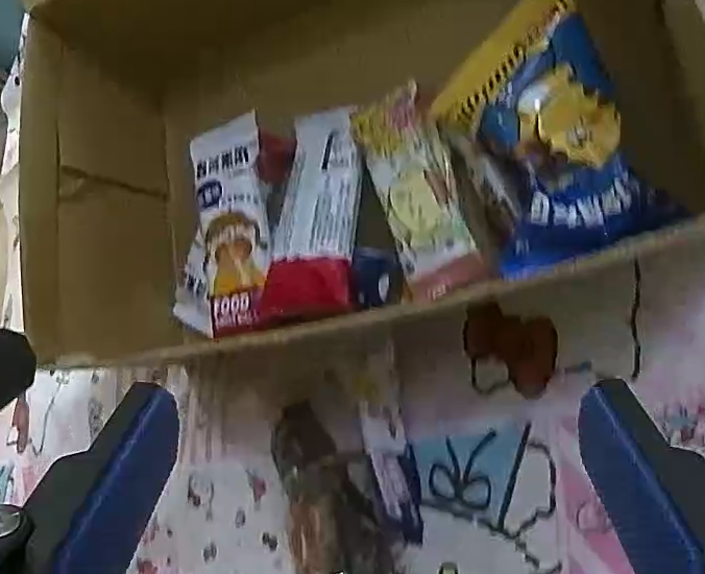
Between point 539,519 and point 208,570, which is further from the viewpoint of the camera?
point 208,570

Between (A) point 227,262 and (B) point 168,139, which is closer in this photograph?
(A) point 227,262

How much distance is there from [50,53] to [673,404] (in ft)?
1.071

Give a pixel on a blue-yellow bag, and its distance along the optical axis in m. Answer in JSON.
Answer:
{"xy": [560, 142], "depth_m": 0.213}

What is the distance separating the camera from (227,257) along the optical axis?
11.48 inches

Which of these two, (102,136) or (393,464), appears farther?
(102,136)

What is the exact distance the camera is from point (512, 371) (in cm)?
24.8

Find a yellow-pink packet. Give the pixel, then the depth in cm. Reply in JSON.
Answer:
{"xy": [415, 194], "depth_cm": 25.5}

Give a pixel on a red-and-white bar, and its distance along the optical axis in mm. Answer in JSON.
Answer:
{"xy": [317, 216], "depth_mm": 272}

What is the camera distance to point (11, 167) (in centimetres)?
54.9

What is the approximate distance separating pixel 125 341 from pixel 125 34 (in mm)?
162

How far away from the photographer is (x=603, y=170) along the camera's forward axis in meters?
0.210

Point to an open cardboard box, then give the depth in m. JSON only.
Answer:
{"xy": [696, 6], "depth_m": 0.141}

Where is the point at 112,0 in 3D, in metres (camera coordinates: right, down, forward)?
(-0.123, -0.140, 0.283)

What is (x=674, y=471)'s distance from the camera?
0.084m

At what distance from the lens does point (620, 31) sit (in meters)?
0.238

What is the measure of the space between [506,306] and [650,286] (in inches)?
2.37

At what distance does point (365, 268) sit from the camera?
0.272 metres

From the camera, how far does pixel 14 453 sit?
1.268 feet

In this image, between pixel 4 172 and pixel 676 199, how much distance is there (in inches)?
22.61

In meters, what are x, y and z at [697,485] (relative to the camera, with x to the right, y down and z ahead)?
(0.049, 0.030, 0.080)

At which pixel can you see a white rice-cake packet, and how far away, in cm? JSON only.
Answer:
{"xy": [227, 228], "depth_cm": 29.1}
